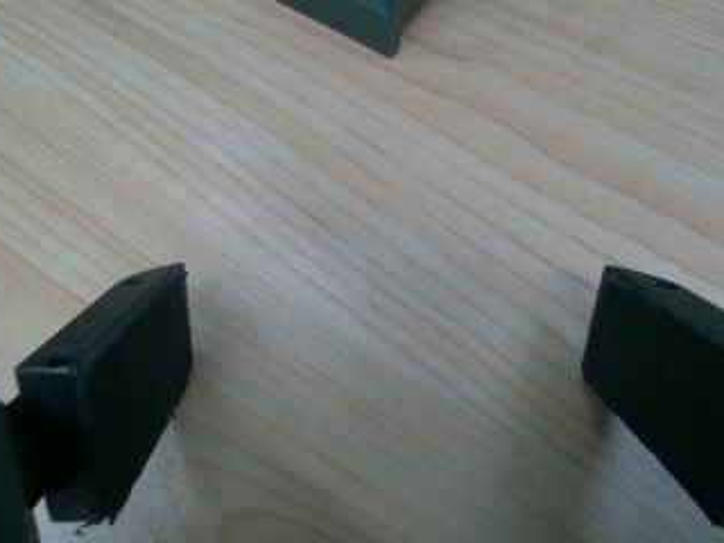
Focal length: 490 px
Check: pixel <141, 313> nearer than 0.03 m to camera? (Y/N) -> N.
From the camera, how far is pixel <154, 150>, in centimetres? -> It's 12.6 cm away.
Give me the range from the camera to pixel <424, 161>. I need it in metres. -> Around 0.128 m.
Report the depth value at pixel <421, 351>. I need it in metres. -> Maybe 0.105 m.
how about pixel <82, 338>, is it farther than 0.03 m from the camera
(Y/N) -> Y.
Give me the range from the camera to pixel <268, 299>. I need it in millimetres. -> Its depth is about 109 mm.
